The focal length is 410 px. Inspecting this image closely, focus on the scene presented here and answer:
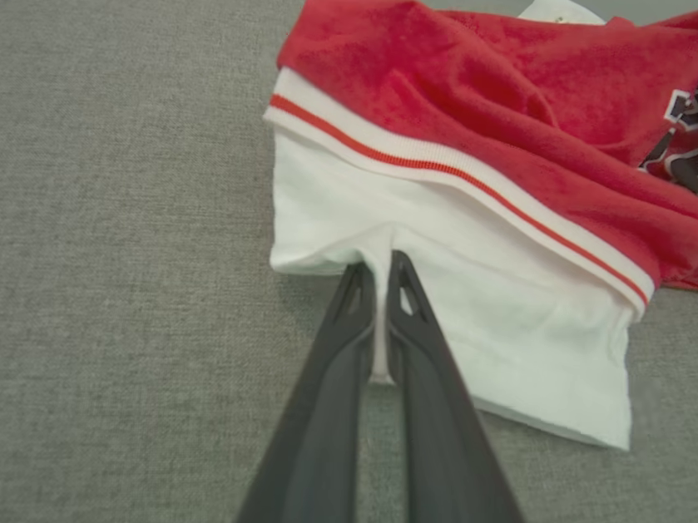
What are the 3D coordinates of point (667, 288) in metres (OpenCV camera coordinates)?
(0.138, 0.012, 0.166)

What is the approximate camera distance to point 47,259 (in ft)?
0.441

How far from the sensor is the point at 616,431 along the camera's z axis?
0.443ft

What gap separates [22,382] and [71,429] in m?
0.021

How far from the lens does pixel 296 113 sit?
12.6 cm

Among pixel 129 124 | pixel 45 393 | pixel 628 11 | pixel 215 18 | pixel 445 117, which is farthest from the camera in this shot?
pixel 628 11

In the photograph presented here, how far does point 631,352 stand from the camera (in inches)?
5.89

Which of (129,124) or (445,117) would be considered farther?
(129,124)

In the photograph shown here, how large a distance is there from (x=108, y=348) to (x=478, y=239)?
0.416 ft

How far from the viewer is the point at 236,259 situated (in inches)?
5.67

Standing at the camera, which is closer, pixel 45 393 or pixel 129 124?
pixel 45 393

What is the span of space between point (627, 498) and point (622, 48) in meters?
0.180

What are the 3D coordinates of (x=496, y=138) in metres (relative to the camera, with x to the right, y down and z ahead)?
(0.055, -0.046, 0.145)

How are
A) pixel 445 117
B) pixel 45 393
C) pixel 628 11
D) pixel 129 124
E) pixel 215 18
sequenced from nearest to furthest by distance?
pixel 45 393 < pixel 445 117 < pixel 129 124 < pixel 215 18 < pixel 628 11

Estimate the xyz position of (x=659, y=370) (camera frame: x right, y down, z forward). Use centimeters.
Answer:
(11.9, 4.2, 14.8)

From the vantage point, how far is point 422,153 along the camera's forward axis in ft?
0.473

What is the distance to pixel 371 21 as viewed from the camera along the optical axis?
0.430 ft

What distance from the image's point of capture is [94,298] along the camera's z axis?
0.131 metres

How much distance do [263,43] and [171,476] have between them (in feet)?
0.642

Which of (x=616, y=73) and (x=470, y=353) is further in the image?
(x=616, y=73)

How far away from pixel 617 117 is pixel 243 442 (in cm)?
19.2

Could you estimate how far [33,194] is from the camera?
0.145 m

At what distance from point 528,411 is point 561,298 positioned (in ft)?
0.137
